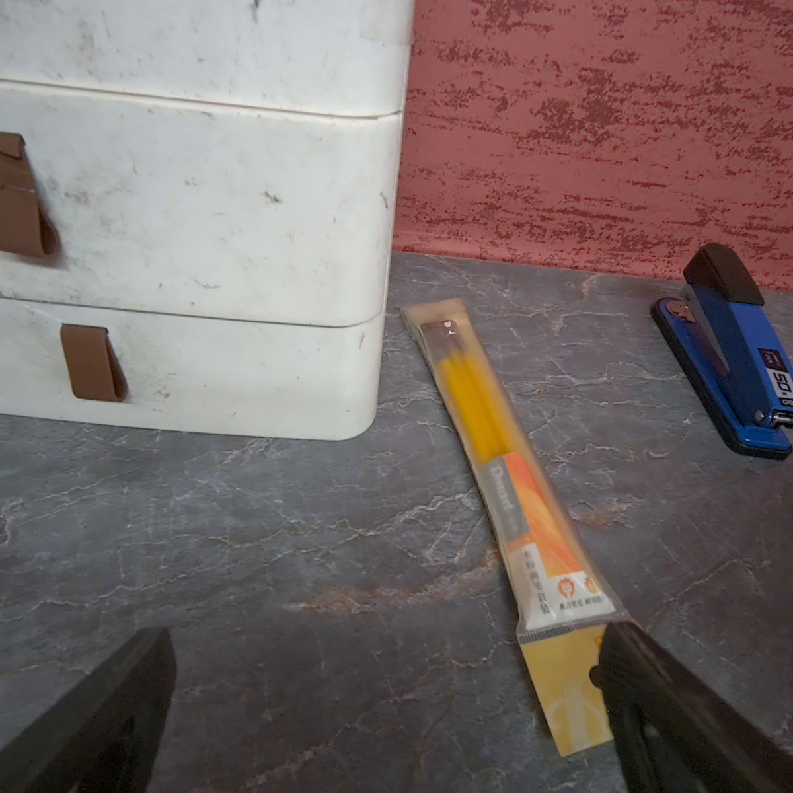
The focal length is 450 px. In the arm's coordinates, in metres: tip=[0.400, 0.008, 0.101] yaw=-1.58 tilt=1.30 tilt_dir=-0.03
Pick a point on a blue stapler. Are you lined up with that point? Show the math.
Blue stapler: at (715, 326)
Spot straight below the gripper: (362, 751)
Offset right in the picture ≈ 0.232 m
Offset up in the picture ≈ 0.218 m
Picture right, in the arm's axes = (cos(yaw), sin(yaw)) = (cos(-1.58), sin(-1.58)) = (-0.009, -1.000)
Picture up, in the arm's axes = (-sin(yaw), cos(yaw)) = (1.000, -0.009)
Move = offset right * picture right + offset up * picture up = 0.232 * (-0.009, -1.000) + 0.218 * (1.000, -0.009) = (0.216, -0.234) m
Goal = tip + move = (0.400, 0.008) + (0.216, -0.234) = (0.616, -0.226) m
Distance to move = sqrt(0.216^2 + (-0.234)^2) = 0.318 m
Lined up (within 0.02 m)? 0.318 >= 0.02, so no
